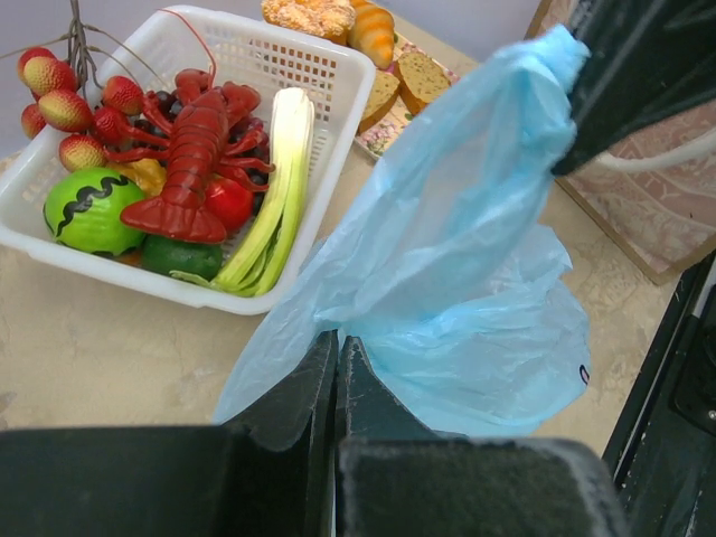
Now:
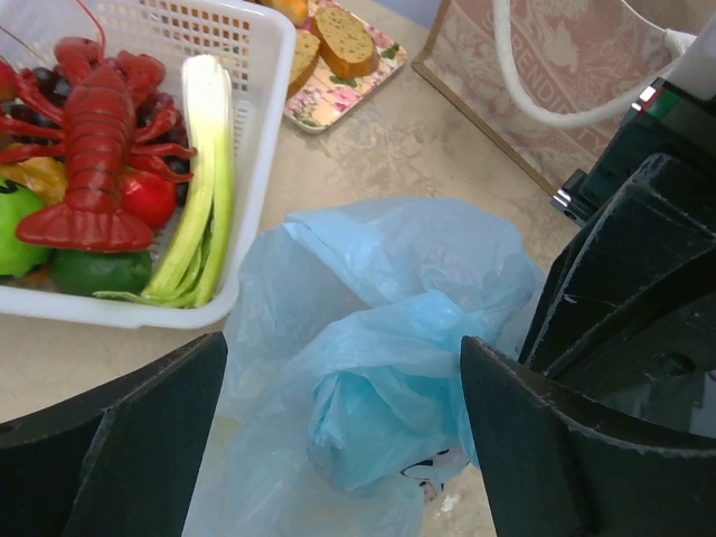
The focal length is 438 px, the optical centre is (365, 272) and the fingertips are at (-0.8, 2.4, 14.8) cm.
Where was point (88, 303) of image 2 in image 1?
[164, 281]
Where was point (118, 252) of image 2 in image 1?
[195, 242]
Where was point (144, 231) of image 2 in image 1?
[220, 228]
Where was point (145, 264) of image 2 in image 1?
[216, 258]
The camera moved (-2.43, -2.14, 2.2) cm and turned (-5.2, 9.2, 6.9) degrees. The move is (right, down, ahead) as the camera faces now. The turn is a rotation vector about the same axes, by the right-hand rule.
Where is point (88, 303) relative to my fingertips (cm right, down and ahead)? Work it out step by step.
In image 1: (164, 281)
Lens distortion: small
Without the rotation = (164, 281) rotated by (5.2, -9.2, -6.9) degrees = (72, 271)
Parallax in y = 271 - 303 = -32 px
Pixels from centre = 271 - 272 = -1 px
Depth = (focal length * move down - pixels from centre * move ahead) / parallax = (438 * (-2.14) - (-1) * 2.2) / (-32) = (-937.32 - (-2.2)) / (-32) = -935.12 / (-32) = 29.2 cm
Right of the camera ~ -18.7 cm
Down from the camera ~ 2.1 cm
From the fingertips = (right, down, depth) - fingertips = (-18.7, 2.1, 29.2) - (-0.8, 2.4, 14.8) = (-17.9, -0.3, 14.4) cm
Would closing now pinch that exact spot? no
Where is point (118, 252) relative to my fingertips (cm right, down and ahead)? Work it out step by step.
In image 1: (195, 242)
Lens distortion: small
Without the rotation = (195, 242) rotated by (5.2, -9.2, -6.9) degrees = (101, 225)
Parallax in y = 225 - 252 = -27 px
Pixels from centre = 225 - 272 = -47 px
Depth = (focal length * move down - pixels from centre * move ahead) / parallax = (438 * (-2.14) - (-47) * 2.2) / (-27) = (-937.32 - (-103.4)) / (-27) = -833.92 / (-27) = 30.9 cm
Right of the camera ~ -17.6 cm
Down from the camera ~ -1.4 cm
From the fingertips = (right, down, depth) - fingertips = (-17.6, -1.4, 30.9) - (-0.8, 2.4, 14.8) = (-16.8, -3.8, 16.1) cm
Would closing now pinch that exact spot? no
